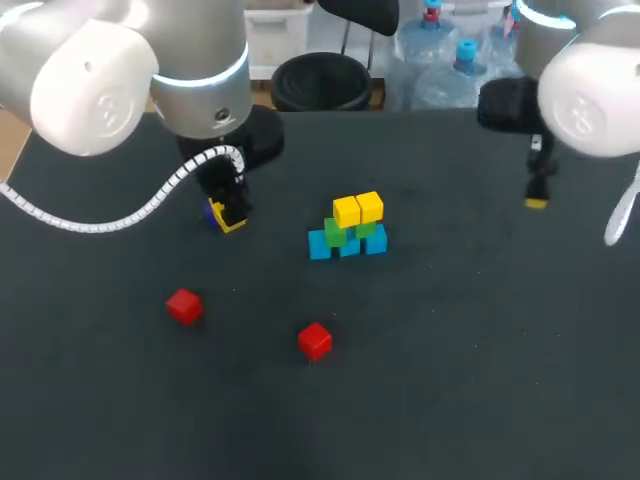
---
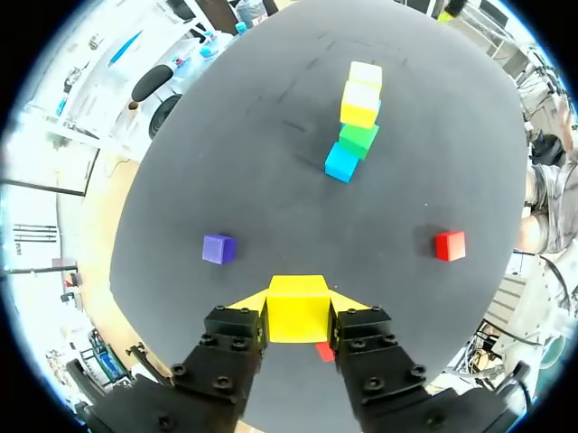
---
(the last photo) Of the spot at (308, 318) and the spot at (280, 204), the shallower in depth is the spot at (308, 318).
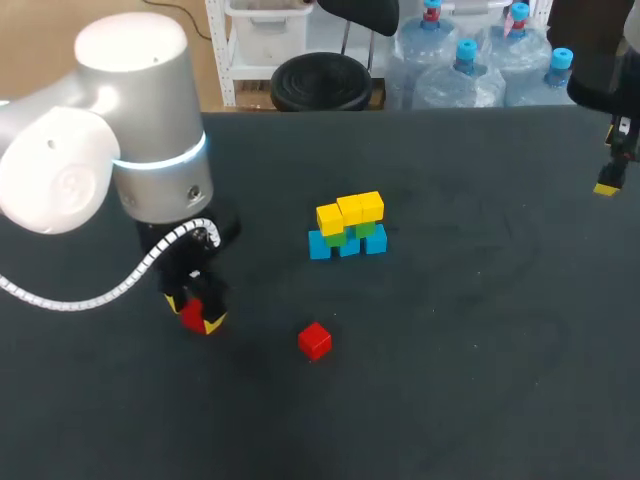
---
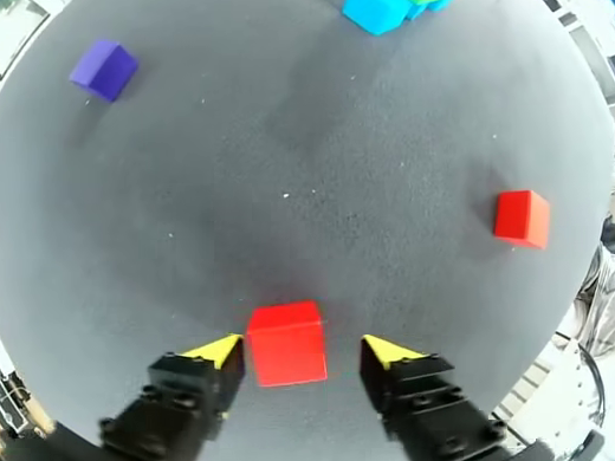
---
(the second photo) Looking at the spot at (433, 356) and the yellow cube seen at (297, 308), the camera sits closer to the yellow cube seen at (297, 308).
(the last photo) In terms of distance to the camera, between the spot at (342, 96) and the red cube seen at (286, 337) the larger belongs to the spot at (342, 96).
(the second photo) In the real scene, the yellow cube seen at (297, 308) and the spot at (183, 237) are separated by 9 inches, point to point.
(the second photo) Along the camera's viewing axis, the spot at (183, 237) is 10 inches out.
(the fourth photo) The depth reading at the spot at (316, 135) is 5 inches.
